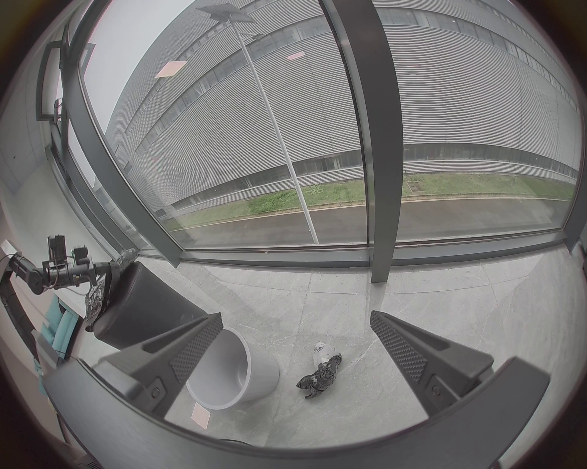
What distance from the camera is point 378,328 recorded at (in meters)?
0.080

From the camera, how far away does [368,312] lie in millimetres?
484

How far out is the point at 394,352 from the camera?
0.200 feet

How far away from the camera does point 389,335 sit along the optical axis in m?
0.066

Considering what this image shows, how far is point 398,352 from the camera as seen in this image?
5.7cm

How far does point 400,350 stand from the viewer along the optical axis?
2.20 inches
